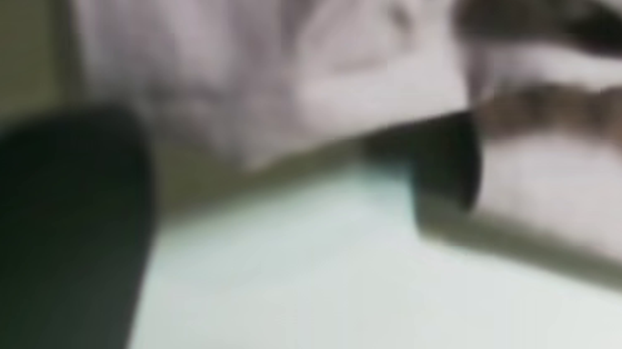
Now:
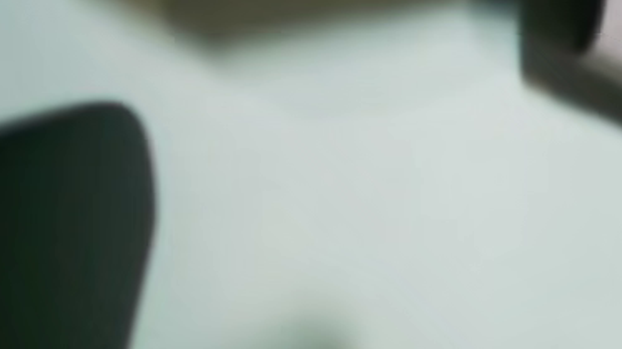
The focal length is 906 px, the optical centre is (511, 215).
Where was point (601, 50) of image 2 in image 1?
[484, 208]
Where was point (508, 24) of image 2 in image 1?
[400, 187]
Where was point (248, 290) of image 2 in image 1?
out of view
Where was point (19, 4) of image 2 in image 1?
out of view
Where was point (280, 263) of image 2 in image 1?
out of view
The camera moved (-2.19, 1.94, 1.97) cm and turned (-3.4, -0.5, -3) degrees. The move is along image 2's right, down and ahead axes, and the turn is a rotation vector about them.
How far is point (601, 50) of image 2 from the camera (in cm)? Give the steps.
In image 1: (484, 208)
Lens distortion: small
Corrected for the turn = (484, 208) rotated by (3.4, 0.5, 3) degrees = (494, 153)
Shift in x = 494 - 601 = -107 px
Pixels from centre = 494 - 511 = -17 px
Depth = (focal length * move right - pixels from centre * move ahead) / shift = (906 * (-2.19) - (-17) * 1.97) / (-107) = (-1984.14 - (-33.49)) / (-107) = -1950.65 / (-107) = 18.2 cm
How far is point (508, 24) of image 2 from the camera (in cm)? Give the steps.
In image 1: (400, 187)
Lens distortion: small
Corrected for the turn = (400, 187) rotated by (3.4, 0.5, 3) degrees = (411, 128)
Shift in y = 128 - 24 = 104 px
Pixels from centre = 128 - 215 = -87 px
Depth = (focal length * move down - pixels from centre * move ahead) / shift = (906 * 1.94 - (-87) * 1.97) / 104 = (1757.64 - (-171.39)) / 104 = 1929.03 / 104 = 18.5 cm
